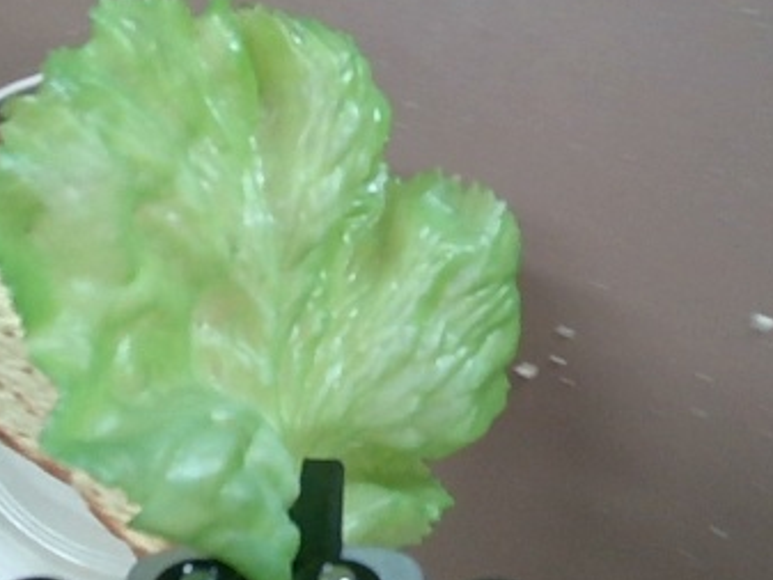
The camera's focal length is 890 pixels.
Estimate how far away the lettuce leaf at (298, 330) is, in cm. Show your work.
Actual size ≈ 9.7 cm
Endpoints: (18, 100), (450, 455)
Apparent size = √((450 − 18)² + (455 − 100)²) = 559 px
Distance from the camera = focal length × actual size / apparent size = 890 × 9.7 / 559 = 15.4 cm
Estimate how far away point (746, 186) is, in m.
0.279
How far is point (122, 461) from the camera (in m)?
0.125
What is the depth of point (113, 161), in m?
0.140
